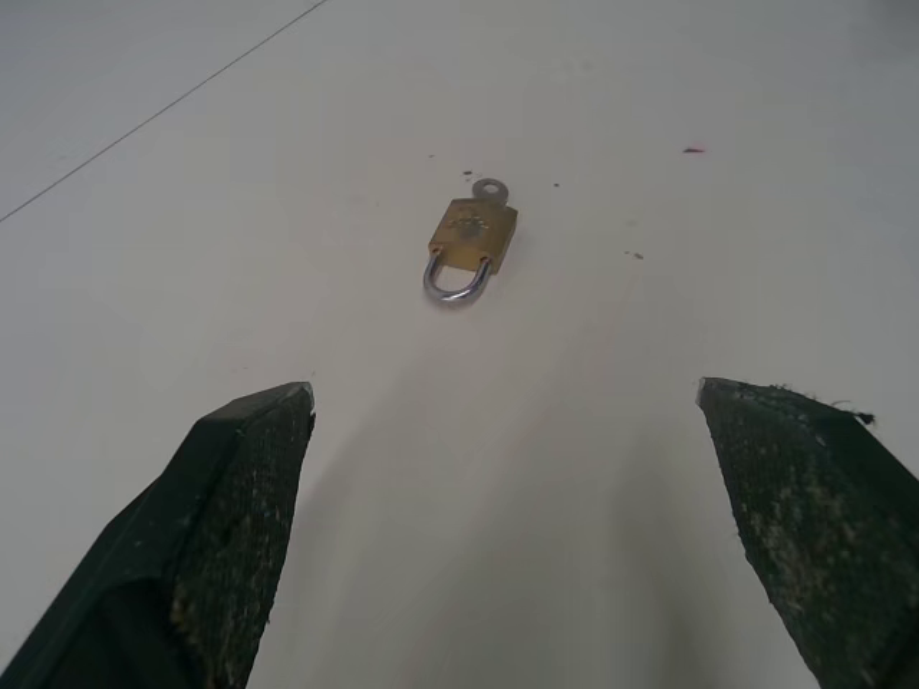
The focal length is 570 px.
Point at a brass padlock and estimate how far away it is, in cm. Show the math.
Location: (470, 240)
Edge pixels: (437, 226), (503, 258)
Size in the image = √((503 - 437)² + (258 - 226)²) = 73 px
Actual size ≈ 2.4 cm
Depth = focal length · actual size / size in the image = 570 · 2.4 / 73 = 18.7 cm
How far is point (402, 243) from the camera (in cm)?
19.3
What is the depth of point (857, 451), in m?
0.068
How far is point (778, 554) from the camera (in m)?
0.077
